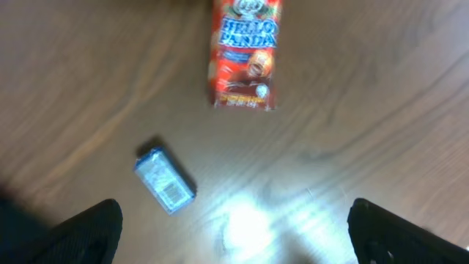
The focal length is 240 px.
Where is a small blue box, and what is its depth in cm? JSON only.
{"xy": [162, 179], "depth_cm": 28.3}
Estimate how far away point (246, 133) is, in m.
0.300
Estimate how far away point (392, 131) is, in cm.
30.2
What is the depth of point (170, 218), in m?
0.315
